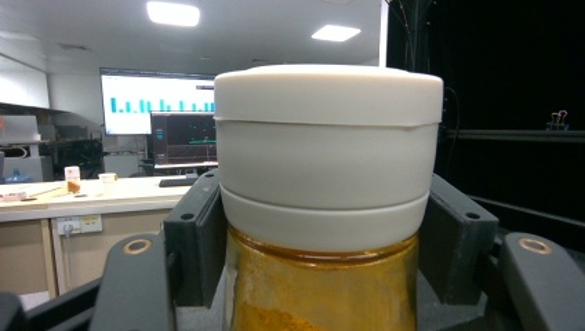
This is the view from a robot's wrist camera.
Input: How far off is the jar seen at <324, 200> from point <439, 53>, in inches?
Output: roughly 51.3 in
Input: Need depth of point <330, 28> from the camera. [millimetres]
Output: roughly 3274 mm
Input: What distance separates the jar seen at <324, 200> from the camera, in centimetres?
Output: roughly 6.1 cm
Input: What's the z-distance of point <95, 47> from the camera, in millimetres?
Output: roughly 4079 mm
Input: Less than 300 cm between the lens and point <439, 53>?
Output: yes
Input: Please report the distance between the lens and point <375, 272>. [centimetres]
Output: roughly 6.8 cm
